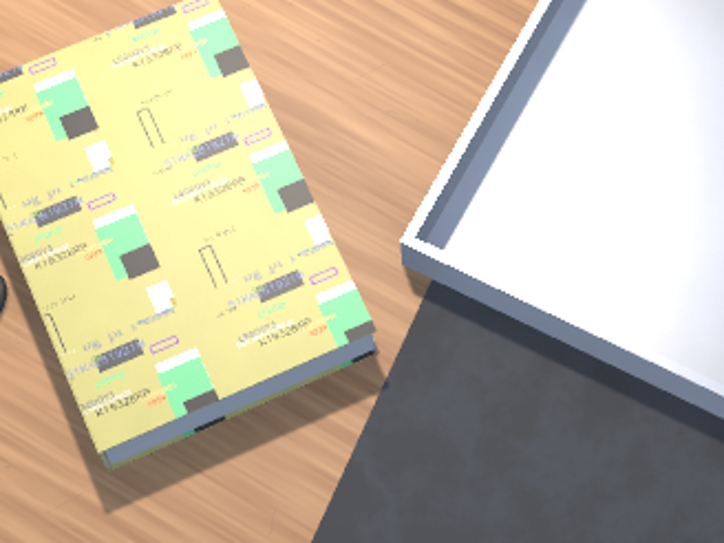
Please report the distance between the lens and the tray at pixel 678,166. Give it in inches. Format: JSON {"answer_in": 38.1}
Does the book at pixel 164,228 fall at a range of less than 90 in from the camera? Format: JSON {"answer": true}
Where along the depth axis is the spot at 703,323, counting from the camera? Give it in inches. Format: JSON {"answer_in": 37.0}
